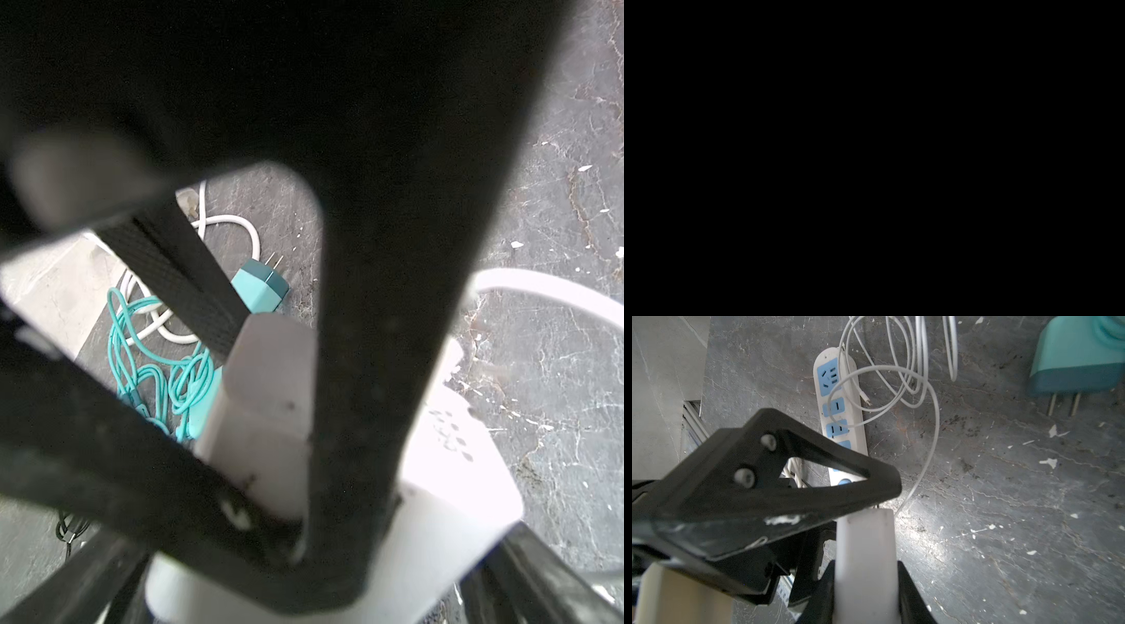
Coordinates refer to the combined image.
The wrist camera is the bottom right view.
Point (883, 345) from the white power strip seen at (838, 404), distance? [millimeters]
83 mm
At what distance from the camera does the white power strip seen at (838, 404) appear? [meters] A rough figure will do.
0.21 m
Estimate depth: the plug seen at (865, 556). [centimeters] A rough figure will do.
7 cm
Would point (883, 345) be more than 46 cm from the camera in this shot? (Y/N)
N
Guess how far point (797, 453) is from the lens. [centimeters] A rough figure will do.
10 cm
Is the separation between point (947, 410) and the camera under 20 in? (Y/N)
Y
